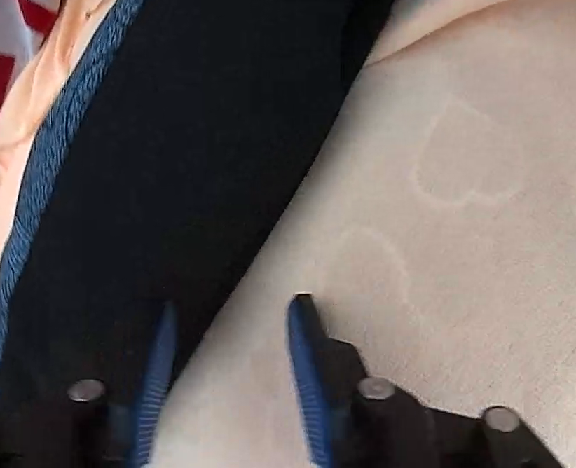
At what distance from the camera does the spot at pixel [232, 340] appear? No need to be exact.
Somewhere near 13 centimeters.
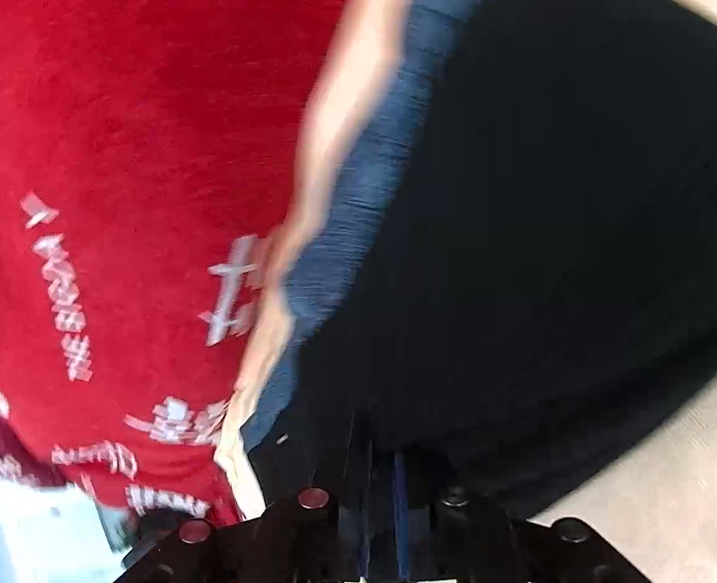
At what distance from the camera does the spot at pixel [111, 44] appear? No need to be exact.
Somewhere near 14 centimeters.
